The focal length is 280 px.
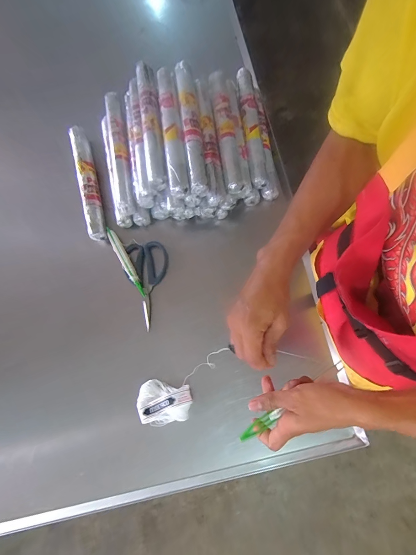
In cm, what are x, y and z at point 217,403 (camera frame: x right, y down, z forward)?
(2.4, 25.3, 54.5)

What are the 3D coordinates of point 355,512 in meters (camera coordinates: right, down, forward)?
(0.634, 1.006, 1.059)

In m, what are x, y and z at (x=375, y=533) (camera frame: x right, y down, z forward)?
(0.706, 1.077, 1.020)

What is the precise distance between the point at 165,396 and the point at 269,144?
0.582 m

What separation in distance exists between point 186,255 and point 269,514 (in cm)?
118.9

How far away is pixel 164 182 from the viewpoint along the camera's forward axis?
22.48 inches

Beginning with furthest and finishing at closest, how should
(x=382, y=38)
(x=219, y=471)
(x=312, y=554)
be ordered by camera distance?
(x=312, y=554) > (x=219, y=471) > (x=382, y=38)

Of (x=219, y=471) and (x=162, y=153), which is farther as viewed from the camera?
(x=162, y=153)

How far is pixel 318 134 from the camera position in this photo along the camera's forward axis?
6.194 feet

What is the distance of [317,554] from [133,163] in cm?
158.4

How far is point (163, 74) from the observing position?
0.632m

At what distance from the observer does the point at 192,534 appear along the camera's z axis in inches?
44.12

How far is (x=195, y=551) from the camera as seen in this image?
1106 mm

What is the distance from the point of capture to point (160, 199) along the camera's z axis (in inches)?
24.21

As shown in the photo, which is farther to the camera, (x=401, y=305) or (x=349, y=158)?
(x=349, y=158)

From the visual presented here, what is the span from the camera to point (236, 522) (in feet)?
3.630

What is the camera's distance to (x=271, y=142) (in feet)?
2.237

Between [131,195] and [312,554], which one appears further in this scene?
[312,554]

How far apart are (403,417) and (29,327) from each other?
2.357ft

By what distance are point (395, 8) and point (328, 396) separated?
1.177 ft

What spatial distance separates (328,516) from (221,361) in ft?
3.641

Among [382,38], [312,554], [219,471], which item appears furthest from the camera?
[312,554]

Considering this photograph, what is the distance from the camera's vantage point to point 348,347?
447 mm
